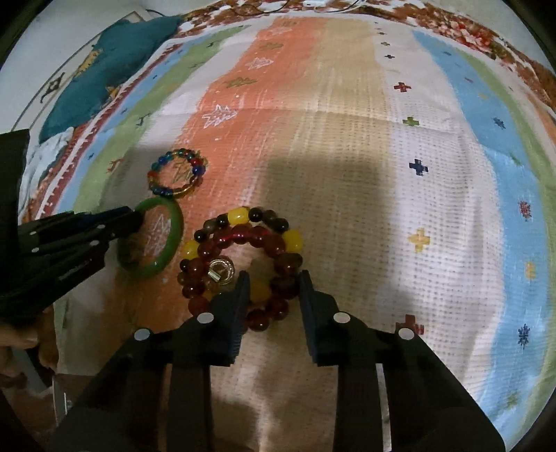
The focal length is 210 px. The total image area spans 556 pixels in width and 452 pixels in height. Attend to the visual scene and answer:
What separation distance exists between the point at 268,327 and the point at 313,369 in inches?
1.46

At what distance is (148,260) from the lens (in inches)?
5.79

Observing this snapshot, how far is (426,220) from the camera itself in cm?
11.8

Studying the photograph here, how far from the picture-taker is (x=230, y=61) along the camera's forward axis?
256 millimetres

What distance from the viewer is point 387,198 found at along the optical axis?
13.0 centimetres

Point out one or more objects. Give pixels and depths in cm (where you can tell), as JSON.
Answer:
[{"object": "teal cloth", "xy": [104, 70]}, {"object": "multicoloured bead bracelet", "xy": [199, 170]}, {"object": "small gold charm", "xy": [220, 271], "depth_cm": 13.1}, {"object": "green bangle", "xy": [173, 226]}]

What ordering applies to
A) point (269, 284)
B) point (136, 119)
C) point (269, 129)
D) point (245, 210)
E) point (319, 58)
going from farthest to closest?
point (136, 119) > point (319, 58) > point (269, 129) > point (245, 210) > point (269, 284)

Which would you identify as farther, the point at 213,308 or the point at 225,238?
the point at 225,238

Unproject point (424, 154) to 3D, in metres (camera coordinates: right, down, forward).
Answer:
(0.118, -0.059, 0.135)

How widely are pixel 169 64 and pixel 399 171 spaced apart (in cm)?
51.0

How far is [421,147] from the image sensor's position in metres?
0.14

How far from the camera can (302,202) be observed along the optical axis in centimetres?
14.1

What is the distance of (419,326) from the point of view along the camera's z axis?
3.76 inches

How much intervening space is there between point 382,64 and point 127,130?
1.248ft

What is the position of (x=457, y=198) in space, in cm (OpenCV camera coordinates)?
(13.3, -2.2, 11.5)

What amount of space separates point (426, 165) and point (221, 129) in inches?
7.31

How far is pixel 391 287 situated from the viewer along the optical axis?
109 millimetres

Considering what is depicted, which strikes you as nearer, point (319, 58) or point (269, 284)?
point (269, 284)
